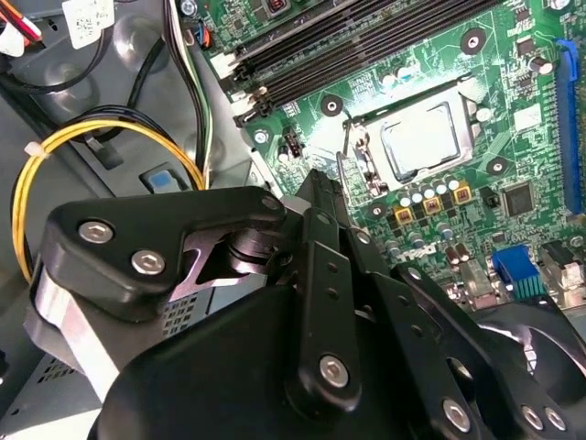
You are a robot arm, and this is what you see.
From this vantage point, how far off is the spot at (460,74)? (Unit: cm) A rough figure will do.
19 cm.
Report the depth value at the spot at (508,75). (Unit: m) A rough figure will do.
0.19 m.
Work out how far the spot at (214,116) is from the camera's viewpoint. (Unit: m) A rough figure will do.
0.21 m.
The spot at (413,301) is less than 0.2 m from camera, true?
Yes.
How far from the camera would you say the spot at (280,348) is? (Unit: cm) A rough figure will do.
7 cm.
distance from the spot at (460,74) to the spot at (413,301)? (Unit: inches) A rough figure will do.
6 in.
